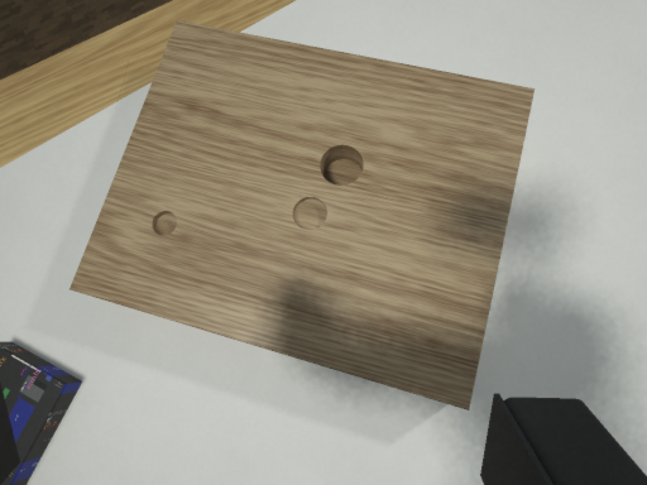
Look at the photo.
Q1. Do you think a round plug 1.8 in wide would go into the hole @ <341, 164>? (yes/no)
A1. no

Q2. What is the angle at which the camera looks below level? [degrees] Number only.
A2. 76

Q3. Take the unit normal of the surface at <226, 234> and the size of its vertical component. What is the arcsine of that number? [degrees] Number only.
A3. 90

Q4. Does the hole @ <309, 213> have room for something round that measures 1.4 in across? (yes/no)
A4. no

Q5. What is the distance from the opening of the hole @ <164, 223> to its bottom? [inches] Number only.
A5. 0.2

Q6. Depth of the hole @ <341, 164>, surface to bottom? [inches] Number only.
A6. 0.8

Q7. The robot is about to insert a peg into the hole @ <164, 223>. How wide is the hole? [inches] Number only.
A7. 0.6

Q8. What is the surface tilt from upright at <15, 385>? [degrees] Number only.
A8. 90

